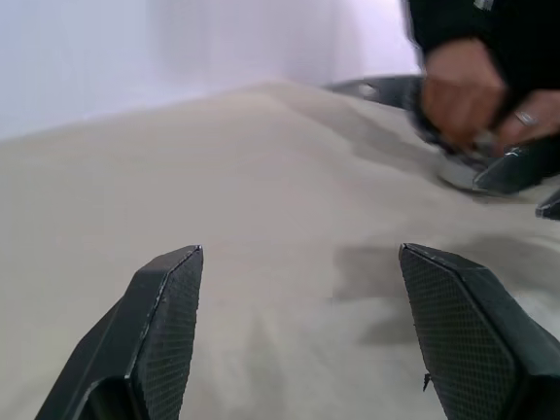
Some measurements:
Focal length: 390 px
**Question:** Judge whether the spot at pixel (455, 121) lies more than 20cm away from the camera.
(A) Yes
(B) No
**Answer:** (A) Yes

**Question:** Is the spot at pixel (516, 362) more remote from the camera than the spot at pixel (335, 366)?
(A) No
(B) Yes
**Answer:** (A) No

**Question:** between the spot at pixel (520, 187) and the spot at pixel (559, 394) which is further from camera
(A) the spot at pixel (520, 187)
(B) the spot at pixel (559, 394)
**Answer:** (A) the spot at pixel (520, 187)

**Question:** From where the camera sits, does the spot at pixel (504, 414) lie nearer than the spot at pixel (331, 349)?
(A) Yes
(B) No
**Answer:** (A) Yes

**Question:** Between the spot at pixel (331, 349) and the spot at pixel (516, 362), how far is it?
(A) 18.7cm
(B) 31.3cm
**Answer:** (A) 18.7cm

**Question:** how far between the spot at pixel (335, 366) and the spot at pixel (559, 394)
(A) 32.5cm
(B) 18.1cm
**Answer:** (B) 18.1cm

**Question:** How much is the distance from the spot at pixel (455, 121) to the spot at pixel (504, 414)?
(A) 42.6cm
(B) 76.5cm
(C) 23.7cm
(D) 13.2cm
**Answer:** (A) 42.6cm

